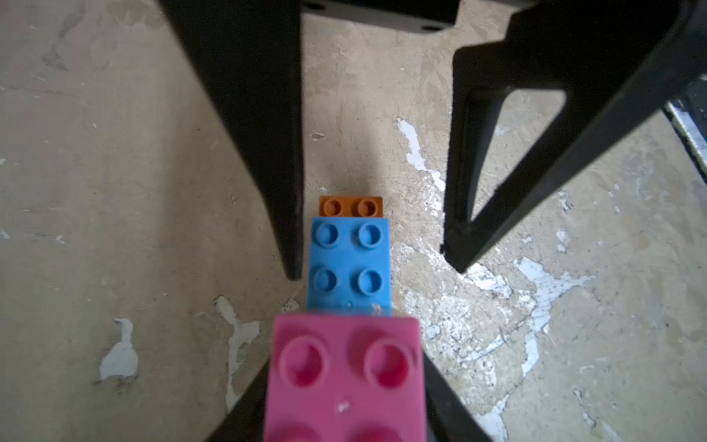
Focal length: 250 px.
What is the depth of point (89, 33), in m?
0.206
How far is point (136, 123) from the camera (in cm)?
18.1
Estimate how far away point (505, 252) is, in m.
0.153
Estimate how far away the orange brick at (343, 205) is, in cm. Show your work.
True size ≈ 2.9 cm
Endpoints: (319, 205), (382, 207)
Apparent size = sqrt((382 - 319)^2 + (207 - 205)^2) = 63 px
Distance from the camera = focal length * true size / apparent size = 250 * 2.9 / 63 = 11.5 cm
